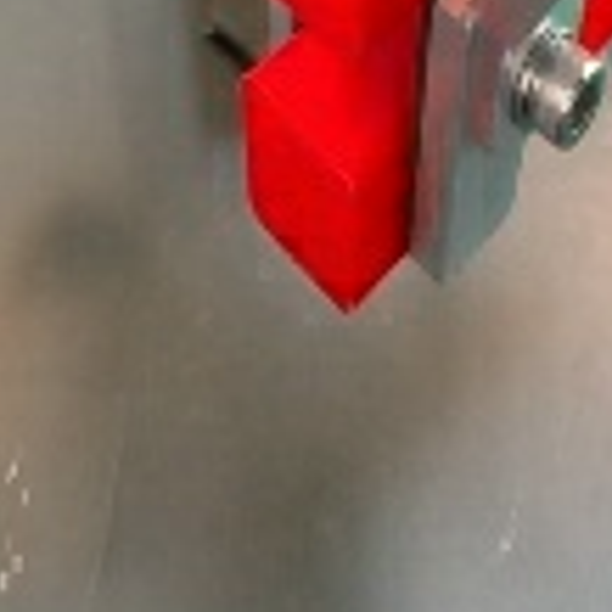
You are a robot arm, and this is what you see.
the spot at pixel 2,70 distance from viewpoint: 0.293 m
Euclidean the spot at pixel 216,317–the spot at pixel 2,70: 0.105 m
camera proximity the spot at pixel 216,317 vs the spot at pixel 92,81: The spot at pixel 216,317
